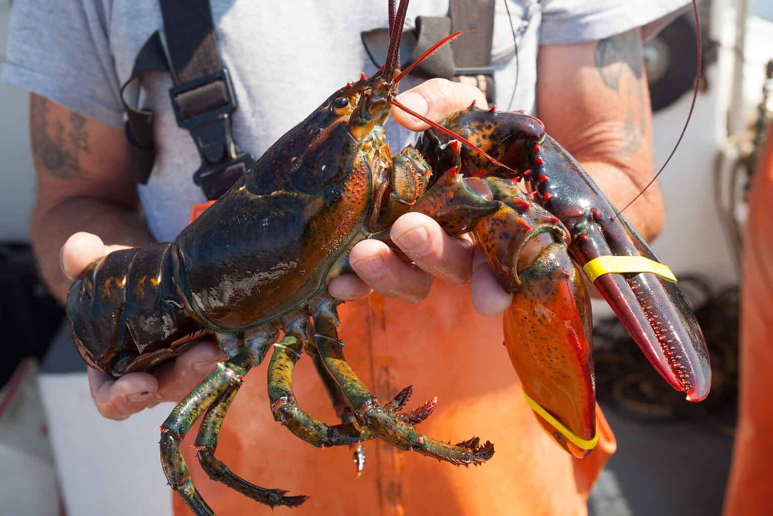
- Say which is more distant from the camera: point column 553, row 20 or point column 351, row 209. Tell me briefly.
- It would be point column 553, row 20.
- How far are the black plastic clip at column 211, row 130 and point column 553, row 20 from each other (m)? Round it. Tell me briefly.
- About 0.25 m, straight-line.
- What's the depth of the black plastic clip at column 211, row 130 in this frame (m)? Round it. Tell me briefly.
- Its depth is about 0.56 m.
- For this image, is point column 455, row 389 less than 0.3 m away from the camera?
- No.
